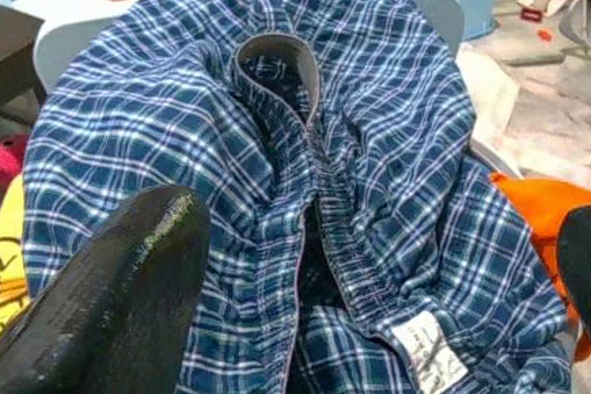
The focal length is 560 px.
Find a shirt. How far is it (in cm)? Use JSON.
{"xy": [379, 321], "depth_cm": 26.6}
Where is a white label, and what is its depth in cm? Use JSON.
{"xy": [439, 368], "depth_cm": 25.5}
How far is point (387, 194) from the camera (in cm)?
31.4
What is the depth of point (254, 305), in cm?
25.4
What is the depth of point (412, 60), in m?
0.433
